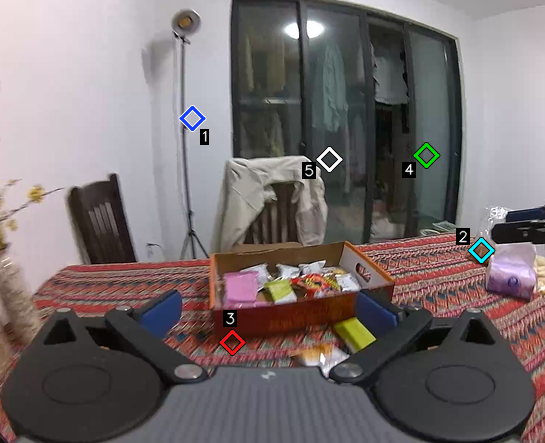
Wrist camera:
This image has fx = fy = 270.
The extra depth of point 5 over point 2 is 1.81 m.
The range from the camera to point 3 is 0.42 m.
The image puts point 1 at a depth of 1.79 m.
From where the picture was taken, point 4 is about 2.30 m away.
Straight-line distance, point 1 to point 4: 2.11 m.
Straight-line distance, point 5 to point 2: 1.92 m.
